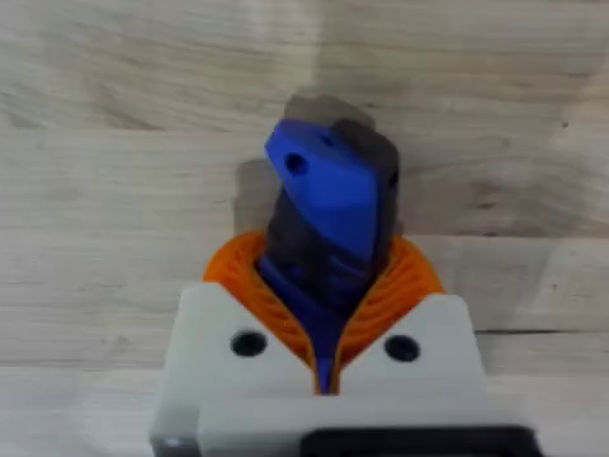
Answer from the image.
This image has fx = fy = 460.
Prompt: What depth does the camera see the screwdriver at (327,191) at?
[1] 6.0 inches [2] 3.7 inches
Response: 1

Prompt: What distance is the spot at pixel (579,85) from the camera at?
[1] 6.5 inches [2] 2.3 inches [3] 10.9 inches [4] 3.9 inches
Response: 1

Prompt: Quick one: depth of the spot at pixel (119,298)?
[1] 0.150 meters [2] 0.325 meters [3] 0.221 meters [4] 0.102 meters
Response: 3

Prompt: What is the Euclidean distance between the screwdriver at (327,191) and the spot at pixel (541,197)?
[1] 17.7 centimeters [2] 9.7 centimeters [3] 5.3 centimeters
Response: 2

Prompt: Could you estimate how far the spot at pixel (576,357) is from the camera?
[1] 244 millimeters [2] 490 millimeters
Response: 1

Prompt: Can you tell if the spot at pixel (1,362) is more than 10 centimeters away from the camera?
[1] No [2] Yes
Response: 2

